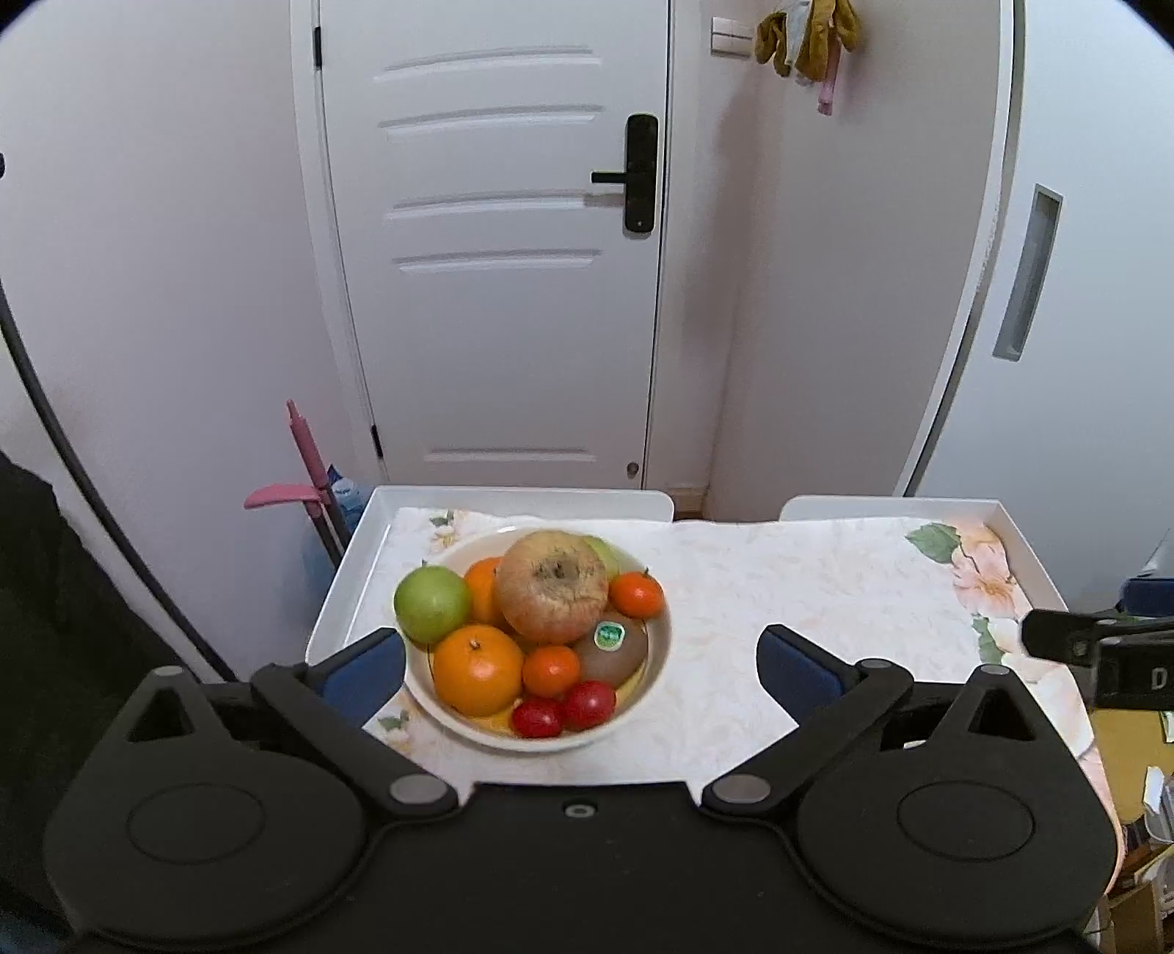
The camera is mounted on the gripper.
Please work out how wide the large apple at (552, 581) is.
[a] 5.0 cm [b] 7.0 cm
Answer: [b]
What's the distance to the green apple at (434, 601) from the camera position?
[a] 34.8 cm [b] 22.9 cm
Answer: [a]
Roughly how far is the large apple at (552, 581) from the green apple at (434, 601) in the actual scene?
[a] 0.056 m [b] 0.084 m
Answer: [b]
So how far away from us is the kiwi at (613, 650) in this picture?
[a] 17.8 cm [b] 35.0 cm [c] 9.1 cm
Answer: [b]
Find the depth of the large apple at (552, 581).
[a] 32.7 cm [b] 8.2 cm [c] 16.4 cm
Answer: [a]
